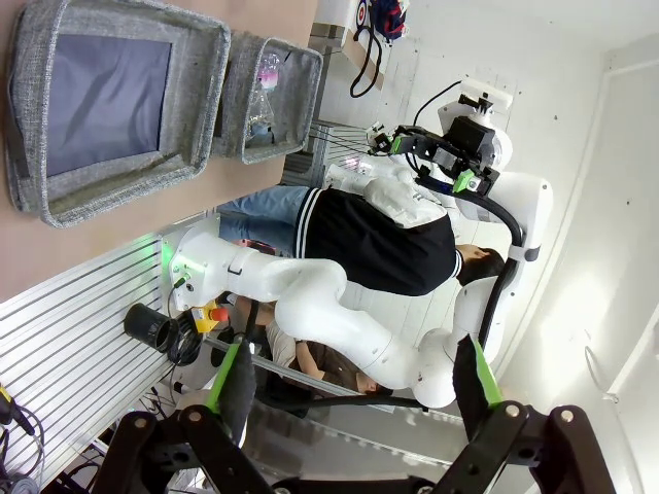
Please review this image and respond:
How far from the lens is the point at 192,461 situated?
0.094 metres

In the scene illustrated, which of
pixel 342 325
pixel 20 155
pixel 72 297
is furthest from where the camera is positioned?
pixel 342 325

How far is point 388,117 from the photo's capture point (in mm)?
3323

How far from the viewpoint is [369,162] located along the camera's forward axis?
195.6 centimetres

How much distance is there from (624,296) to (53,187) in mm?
2658

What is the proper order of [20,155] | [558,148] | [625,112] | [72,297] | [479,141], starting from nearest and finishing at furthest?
[20,155] < [479,141] < [72,297] < [625,112] < [558,148]

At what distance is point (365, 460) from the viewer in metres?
2.867

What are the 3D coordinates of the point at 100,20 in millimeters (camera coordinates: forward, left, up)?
(294, 251, 253)

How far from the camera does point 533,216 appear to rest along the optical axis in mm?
584

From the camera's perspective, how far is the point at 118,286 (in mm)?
677

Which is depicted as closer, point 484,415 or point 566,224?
point 484,415

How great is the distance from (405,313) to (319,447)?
153.5 cm

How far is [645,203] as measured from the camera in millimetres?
1822

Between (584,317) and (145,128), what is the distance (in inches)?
113.49

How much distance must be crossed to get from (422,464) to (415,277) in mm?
2324

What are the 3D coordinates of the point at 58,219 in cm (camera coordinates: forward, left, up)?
(28.2, 25.4, 3.0)

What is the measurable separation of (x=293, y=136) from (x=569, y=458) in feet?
2.736

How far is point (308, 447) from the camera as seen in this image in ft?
9.607

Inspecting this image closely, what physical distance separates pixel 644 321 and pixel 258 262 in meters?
2.086

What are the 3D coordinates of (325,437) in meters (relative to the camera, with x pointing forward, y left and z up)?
(3.024, 0.041, -1.637)

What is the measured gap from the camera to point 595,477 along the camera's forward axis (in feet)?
0.213

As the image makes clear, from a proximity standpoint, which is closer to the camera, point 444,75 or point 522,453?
point 522,453

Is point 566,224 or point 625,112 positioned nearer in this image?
point 625,112
